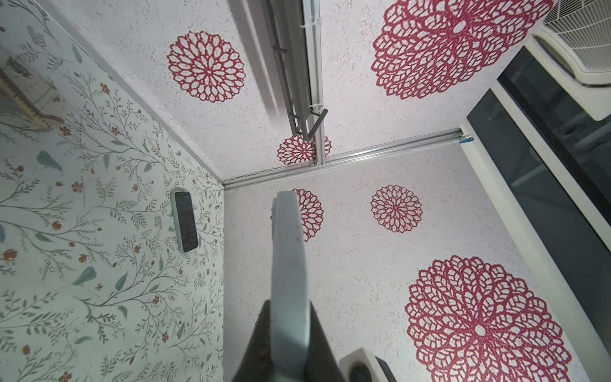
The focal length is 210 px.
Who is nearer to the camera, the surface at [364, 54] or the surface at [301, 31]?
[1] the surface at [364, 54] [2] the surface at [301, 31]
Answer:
2
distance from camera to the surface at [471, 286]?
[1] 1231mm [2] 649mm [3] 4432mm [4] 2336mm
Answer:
2
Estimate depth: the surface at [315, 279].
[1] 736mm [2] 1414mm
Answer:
1
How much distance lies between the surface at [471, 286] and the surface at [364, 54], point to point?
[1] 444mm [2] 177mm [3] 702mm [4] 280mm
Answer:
3
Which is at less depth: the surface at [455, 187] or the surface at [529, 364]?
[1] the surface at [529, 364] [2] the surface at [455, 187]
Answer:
1
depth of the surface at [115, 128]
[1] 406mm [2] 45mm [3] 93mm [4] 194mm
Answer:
1
